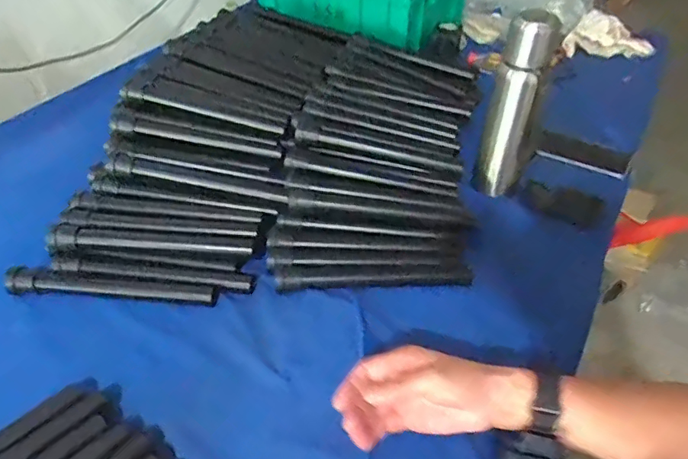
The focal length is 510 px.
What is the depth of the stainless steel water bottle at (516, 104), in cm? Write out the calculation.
Edges: (542, 9), (489, 196)
Physical span ≈ 27.4 cm
Span in pixels = √((542 − 489)² + (196 − 9)²) = 194 px
Distance = focal length × physical span / span in pixels = 510 × 27.4 / 194 = 72.0 cm
